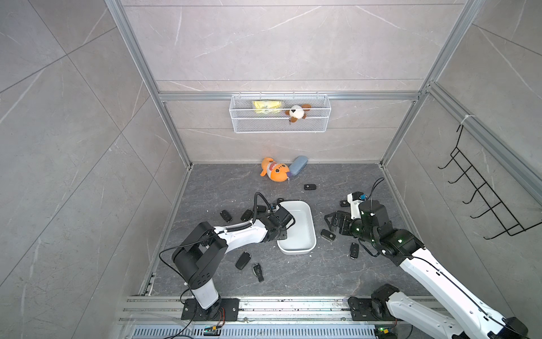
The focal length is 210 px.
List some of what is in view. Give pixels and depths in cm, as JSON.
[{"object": "large black key front", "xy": [244, 259], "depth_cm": 86.6}, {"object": "black silver key front", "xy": [257, 270], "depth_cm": 83.1}, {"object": "blue grey pouch", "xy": [299, 163], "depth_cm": 119.7}, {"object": "orange plush toy", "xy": [276, 171], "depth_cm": 107.4}, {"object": "yellow item in basket", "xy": [260, 106], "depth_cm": 85.6}, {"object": "aluminium base rail", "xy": [144, 317], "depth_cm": 75.1}]
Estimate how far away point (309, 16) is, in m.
0.720
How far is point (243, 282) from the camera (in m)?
0.810
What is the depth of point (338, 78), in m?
0.890
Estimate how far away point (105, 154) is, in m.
0.673
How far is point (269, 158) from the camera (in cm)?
122.9
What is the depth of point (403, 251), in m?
0.494
